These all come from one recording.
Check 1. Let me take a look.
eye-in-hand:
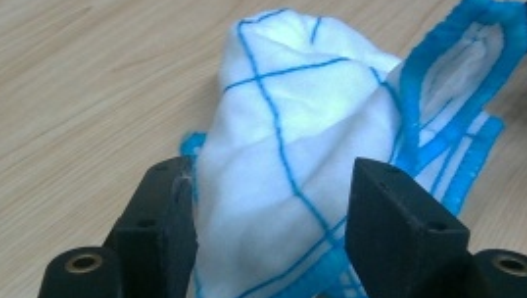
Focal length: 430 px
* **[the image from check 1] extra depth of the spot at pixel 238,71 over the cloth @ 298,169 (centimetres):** 3
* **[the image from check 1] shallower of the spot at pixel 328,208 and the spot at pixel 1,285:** spot at pixel 328,208
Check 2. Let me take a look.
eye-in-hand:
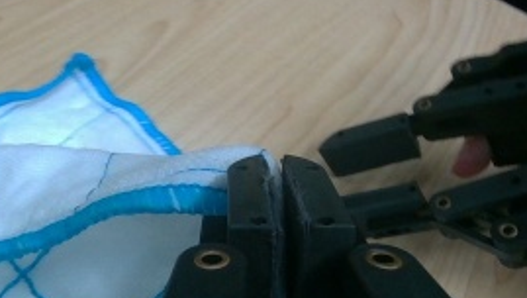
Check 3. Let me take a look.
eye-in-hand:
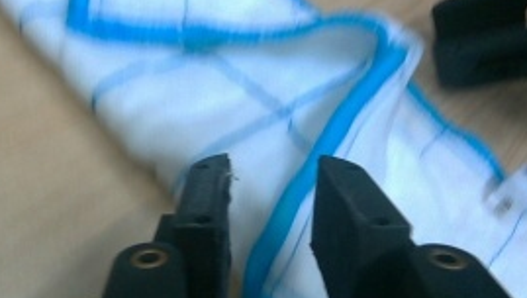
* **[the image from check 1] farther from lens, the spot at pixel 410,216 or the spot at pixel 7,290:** spot at pixel 7,290
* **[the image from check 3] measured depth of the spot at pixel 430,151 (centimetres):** 19
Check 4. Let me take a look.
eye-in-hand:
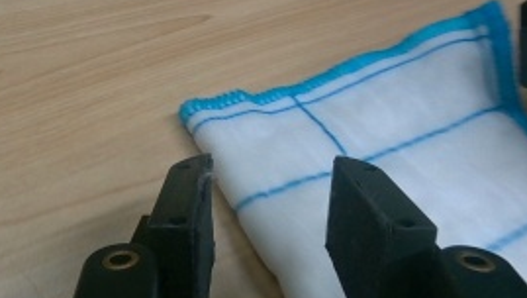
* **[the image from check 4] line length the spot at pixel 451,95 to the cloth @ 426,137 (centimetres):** 3
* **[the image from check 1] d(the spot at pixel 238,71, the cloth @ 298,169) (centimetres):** 5
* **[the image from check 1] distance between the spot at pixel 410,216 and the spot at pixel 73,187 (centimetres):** 15
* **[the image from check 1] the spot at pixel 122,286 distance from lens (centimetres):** 6
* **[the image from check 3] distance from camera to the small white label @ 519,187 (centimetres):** 18
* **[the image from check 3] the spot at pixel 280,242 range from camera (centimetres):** 11
